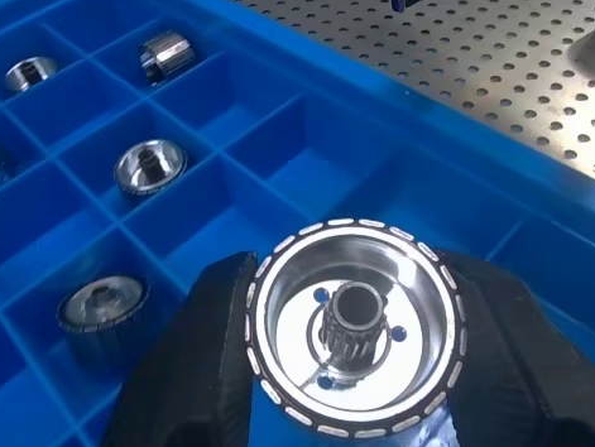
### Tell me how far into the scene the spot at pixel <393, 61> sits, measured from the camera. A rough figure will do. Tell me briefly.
Roughly 31 centimetres from the viewpoint.

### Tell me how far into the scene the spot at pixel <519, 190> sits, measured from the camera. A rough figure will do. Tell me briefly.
Roughly 17 centimetres from the viewpoint.

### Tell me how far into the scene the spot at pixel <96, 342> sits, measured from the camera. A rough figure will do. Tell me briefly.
Roughly 18 centimetres from the viewpoint.

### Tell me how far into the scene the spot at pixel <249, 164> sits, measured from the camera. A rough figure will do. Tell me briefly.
Roughly 23 centimetres from the viewpoint.

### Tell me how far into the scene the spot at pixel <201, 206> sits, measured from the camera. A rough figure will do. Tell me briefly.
Roughly 22 centimetres from the viewpoint.

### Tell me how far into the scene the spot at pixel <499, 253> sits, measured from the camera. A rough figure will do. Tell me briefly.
Roughly 18 centimetres from the viewpoint.

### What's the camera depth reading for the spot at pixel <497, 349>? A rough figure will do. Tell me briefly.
Close to 7 centimetres.

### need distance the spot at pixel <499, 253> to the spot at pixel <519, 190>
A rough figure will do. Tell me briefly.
Straight line: 2 centimetres.

